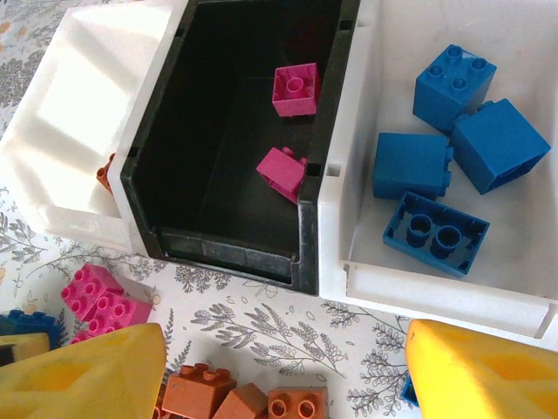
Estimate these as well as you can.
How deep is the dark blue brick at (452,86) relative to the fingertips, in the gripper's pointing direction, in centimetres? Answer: 13.6 cm
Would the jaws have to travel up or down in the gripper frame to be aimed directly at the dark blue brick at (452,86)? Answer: Up
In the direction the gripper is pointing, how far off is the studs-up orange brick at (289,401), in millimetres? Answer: 56 mm
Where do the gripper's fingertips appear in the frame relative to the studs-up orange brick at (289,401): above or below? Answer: Above
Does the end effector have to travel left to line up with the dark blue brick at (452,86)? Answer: No
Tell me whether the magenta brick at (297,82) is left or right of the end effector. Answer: Right
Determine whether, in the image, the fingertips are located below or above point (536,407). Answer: Above
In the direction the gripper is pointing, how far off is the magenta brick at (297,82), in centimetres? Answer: 20.1 cm
